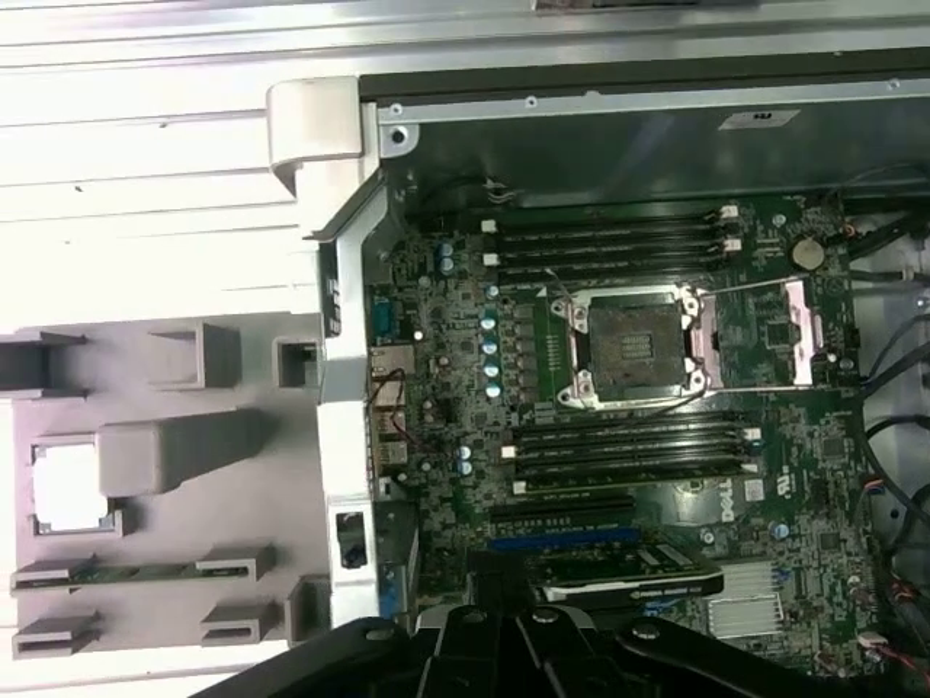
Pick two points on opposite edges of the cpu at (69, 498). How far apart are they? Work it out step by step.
Actual span ~ 5.3 cm
Edge pixels: (65, 443), (72, 530)
Span in the image = sqrt((72 - 65)**2 + (530 - 443)**2) = 87 px
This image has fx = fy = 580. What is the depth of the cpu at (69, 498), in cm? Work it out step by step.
Depth = focal length * actual span / span in the image = 580 * 5.3 / 87 = 35.3 cm
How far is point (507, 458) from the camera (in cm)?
34.5
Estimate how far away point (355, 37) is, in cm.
38.4
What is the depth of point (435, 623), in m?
0.117
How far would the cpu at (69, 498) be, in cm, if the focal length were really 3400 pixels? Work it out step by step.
Depth = focal length * actual span / span in the image = 3400 * 5.3 / 87 = 207.1 cm
